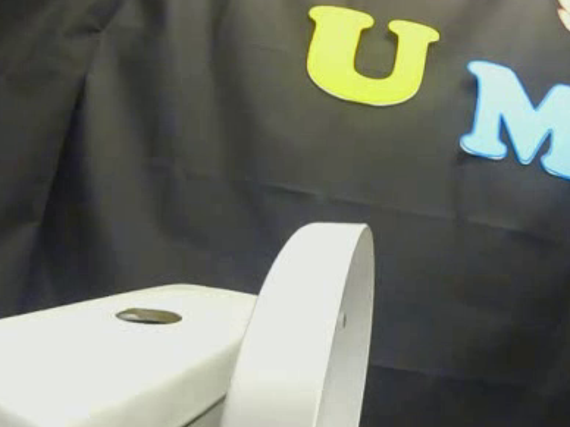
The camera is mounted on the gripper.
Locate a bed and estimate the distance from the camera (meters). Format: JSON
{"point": null, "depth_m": null}

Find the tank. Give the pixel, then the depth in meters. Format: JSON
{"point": [50, 413], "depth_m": 0.140}

